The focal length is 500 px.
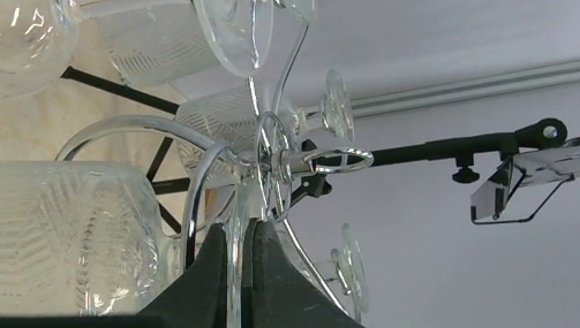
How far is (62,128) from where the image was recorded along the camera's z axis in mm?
562

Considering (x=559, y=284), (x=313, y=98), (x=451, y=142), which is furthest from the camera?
(x=313, y=98)

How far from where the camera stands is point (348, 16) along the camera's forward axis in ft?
2.32

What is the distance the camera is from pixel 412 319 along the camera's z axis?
0.81 m

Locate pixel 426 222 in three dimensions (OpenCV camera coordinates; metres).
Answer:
(0.223, 0.098, 0.847)

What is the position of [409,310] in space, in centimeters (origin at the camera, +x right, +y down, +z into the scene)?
(18.9, 23.3, 81.0)

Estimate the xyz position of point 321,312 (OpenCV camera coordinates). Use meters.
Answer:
(0.005, 0.024, 0.082)

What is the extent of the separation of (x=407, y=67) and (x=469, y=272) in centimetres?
34.1

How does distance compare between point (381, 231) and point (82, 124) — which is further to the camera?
point (381, 231)

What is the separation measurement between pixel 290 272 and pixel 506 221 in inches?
30.91

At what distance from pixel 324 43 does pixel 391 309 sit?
43.6cm

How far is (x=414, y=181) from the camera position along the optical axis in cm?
87.6

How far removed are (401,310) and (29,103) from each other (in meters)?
0.62

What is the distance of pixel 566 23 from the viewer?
0.75 metres

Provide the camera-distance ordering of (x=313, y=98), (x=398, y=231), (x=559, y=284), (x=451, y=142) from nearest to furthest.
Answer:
(x=451, y=142)
(x=559, y=284)
(x=398, y=231)
(x=313, y=98)

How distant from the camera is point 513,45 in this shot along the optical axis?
790 millimetres

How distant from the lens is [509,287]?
77.8 centimetres

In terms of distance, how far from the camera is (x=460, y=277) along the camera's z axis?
0.80 metres

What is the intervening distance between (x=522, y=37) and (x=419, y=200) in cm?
29.6

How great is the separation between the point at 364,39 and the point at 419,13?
8.7cm

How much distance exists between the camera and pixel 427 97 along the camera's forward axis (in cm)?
90.0

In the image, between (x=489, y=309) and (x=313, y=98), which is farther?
(x=313, y=98)

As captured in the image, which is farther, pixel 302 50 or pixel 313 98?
pixel 313 98
